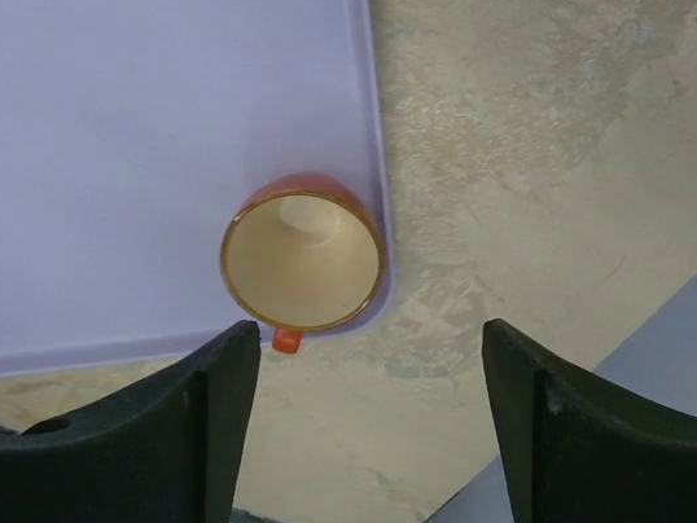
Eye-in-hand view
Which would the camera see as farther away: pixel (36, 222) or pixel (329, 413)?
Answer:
pixel (329, 413)
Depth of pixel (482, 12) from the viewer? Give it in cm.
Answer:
about 21.2 cm
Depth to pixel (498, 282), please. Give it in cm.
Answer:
about 27.8 cm
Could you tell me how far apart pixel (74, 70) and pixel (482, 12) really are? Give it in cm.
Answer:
about 17.4 cm
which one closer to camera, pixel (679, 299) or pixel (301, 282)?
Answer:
pixel (301, 282)
